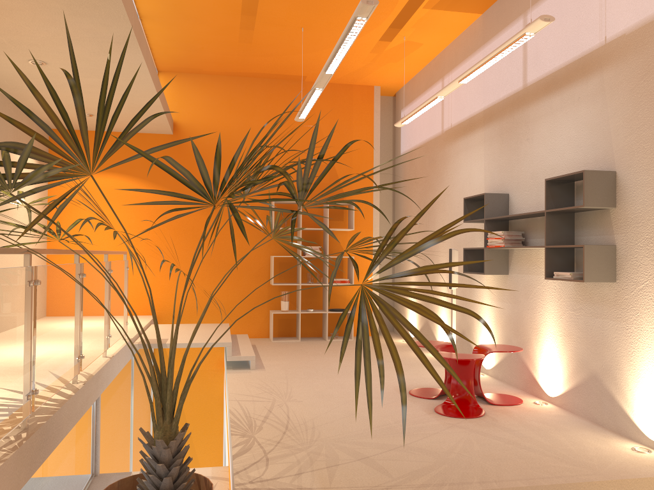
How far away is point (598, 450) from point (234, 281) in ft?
18.5

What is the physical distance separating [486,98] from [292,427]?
3.95m

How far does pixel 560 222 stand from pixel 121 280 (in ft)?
12.9

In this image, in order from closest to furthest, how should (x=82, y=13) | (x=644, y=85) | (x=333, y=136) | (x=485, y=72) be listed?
(x=644, y=85), (x=82, y=13), (x=485, y=72), (x=333, y=136)

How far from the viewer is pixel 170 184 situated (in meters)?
8.14

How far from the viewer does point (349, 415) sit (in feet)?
14.3

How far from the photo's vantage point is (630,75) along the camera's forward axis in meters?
3.89

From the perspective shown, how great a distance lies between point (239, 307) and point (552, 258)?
498 centimetres

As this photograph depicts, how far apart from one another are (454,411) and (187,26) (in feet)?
16.6

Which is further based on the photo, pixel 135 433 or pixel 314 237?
pixel 314 237

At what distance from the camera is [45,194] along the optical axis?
773 cm

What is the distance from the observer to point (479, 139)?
20.2ft

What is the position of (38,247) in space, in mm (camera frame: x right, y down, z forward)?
(-3796, 38, 7456)

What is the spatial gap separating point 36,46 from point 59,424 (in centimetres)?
321

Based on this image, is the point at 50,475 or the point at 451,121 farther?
the point at 451,121

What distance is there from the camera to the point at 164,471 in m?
2.88

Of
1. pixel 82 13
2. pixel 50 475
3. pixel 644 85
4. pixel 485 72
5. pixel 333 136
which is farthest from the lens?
pixel 333 136

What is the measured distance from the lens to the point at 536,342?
5.00m

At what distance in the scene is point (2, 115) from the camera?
6.74ft

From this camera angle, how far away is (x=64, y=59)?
502 centimetres

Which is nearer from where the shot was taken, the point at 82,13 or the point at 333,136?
the point at 82,13

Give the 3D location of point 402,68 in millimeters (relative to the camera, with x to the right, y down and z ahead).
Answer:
(1057, -2466, 7909)

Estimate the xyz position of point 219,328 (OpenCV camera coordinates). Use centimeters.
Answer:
(-134, 105, 705)
